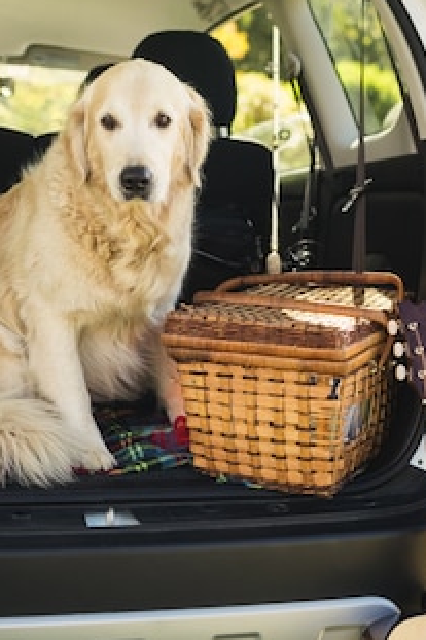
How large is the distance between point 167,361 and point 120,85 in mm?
805

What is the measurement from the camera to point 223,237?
12.7 feet

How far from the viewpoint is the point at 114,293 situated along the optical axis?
3061 millimetres

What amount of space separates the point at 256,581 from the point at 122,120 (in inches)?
51.9

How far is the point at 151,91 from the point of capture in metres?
2.99

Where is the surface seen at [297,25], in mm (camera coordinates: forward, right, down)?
(4103, 310, -1079)

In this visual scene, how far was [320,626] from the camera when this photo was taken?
2.27 meters

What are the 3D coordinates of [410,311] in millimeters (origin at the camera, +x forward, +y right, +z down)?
(2435, 422, -19)

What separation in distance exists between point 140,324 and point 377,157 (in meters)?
0.88

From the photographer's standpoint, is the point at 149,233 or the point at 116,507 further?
the point at 149,233

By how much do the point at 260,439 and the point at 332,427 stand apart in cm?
19

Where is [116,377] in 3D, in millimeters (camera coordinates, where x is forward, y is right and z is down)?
(3296, -281, 167)

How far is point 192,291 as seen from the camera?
13.0ft

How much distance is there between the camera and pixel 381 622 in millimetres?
2237

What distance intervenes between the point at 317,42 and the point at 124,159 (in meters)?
1.42

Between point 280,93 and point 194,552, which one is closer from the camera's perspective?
point 194,552

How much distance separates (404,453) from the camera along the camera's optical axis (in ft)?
8.21

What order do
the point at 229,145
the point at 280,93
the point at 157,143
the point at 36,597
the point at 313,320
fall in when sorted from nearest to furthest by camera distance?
the point at 36,597 → the point at 313,320 → the point at 157,143 → the point at 229,145 → the point at 280,93

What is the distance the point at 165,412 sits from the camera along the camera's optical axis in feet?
10.9

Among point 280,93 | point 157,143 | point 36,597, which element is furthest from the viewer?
point 280,93

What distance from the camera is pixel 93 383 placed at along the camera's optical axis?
3.30 meters

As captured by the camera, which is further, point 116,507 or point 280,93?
point 280,93

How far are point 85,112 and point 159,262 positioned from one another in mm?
455
